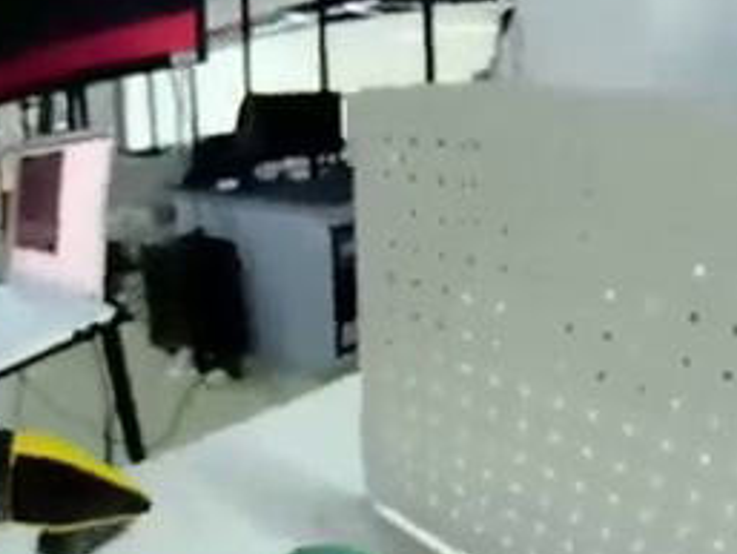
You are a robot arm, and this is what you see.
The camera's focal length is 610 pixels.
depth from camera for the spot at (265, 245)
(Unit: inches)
102.1 inches

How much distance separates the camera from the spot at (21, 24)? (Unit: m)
0.643 metres

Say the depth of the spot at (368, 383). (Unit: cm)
51.1 centimetres

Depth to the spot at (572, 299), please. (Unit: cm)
35.1 centimetres

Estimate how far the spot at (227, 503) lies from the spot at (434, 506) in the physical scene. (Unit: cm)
20.9 centimetres

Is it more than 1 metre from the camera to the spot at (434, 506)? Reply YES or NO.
NO

